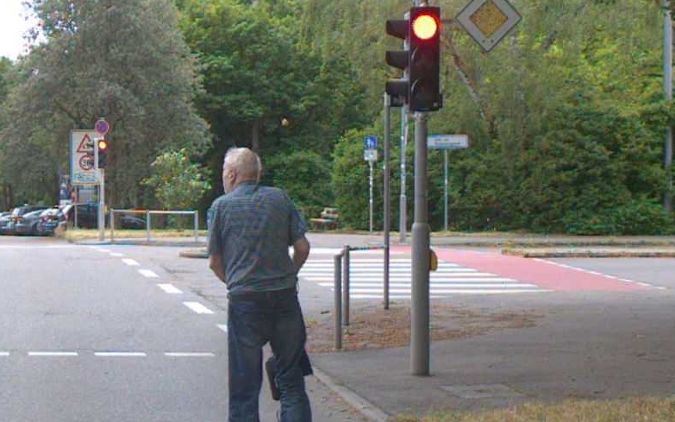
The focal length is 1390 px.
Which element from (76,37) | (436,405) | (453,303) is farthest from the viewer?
(76,37)

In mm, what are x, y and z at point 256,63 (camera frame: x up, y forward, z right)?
(6322, 62620, -3637)

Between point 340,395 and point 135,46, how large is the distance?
40.9 metres

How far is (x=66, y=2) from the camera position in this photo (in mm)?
53200

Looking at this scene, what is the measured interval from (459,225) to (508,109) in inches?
153

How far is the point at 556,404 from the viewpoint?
31.6ft

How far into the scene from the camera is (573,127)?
43711 mm

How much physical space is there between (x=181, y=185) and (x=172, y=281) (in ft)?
82.3

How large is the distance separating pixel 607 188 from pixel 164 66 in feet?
56.1

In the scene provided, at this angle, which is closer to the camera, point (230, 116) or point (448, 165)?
point (448, 165)

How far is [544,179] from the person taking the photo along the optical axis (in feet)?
142

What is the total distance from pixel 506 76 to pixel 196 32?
72.3 feet

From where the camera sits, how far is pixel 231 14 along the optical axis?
61.7 metres

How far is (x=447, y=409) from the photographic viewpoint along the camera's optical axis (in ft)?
33.9

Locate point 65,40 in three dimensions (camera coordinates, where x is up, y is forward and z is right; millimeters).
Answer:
(6007, 50681, -10034)

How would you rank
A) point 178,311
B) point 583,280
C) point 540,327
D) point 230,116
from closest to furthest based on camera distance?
point 540,327 < point 178,311 < point 583,280 < point 230,116

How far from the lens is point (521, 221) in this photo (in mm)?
44414

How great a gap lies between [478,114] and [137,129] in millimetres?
12975

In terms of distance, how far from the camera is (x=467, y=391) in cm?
1124

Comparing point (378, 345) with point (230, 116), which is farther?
point (230, 116)

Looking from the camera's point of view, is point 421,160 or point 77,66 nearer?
point 421,160

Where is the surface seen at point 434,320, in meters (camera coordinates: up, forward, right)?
(-1.33, 17.97, 1.23)

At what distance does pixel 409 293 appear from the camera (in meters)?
23.1
